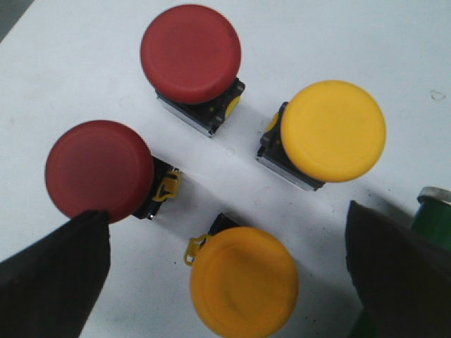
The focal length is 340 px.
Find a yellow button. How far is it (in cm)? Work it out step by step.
Location: (332, 127)
Edges: (281, 130), (385, 130)
Size in the image = 385 - 281 = 104 px
True size ≈ 3.8 cm
Distance = focal length * true size / size in the image = 340 * 3.8 / 104 = 12.4 cm
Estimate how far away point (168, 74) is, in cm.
12.9
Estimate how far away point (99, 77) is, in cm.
20.6
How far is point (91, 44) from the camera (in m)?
0.21
